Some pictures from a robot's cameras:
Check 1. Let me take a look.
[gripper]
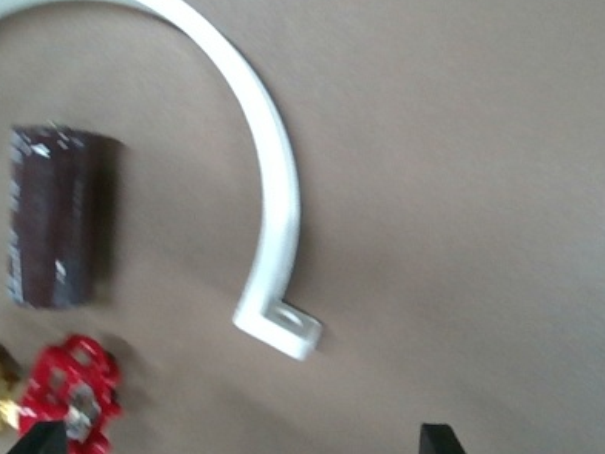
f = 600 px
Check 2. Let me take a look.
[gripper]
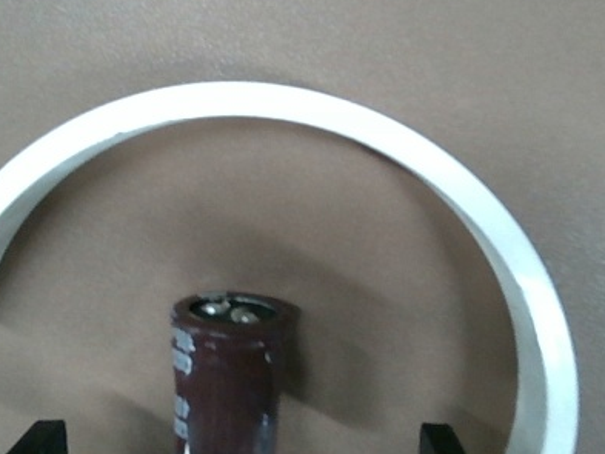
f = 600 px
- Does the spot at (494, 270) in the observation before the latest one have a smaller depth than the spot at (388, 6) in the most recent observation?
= no
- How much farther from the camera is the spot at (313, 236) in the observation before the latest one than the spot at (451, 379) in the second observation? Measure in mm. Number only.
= 53
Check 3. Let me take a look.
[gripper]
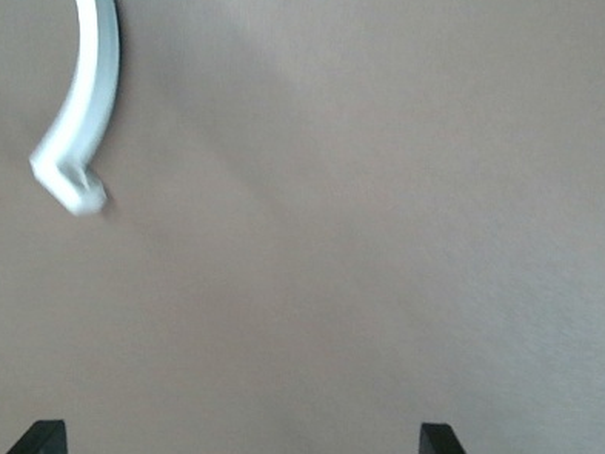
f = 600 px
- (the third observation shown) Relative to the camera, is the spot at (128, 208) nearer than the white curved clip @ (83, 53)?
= no
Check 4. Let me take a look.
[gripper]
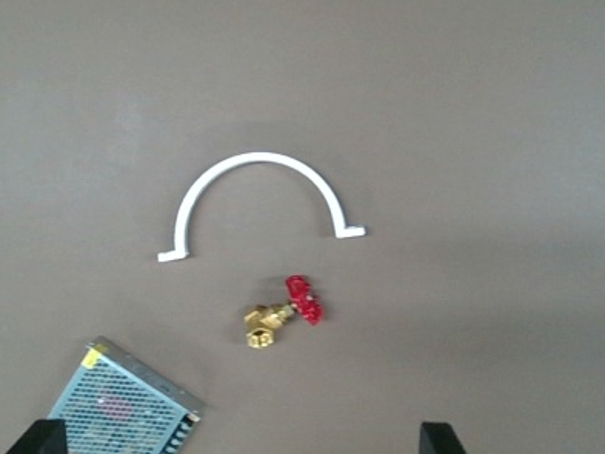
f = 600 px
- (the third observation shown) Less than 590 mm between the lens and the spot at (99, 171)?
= yes
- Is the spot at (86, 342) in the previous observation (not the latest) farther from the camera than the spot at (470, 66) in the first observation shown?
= yes
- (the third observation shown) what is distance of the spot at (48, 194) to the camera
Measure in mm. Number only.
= 273
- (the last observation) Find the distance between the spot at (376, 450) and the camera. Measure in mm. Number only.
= 604
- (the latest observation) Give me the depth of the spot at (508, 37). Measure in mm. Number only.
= 581
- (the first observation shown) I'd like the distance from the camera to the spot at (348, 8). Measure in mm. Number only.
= 206
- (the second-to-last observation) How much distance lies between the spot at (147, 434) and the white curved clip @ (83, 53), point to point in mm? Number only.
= 185
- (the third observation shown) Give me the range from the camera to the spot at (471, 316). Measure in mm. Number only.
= 277
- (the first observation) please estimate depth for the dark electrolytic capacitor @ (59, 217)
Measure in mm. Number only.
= 199
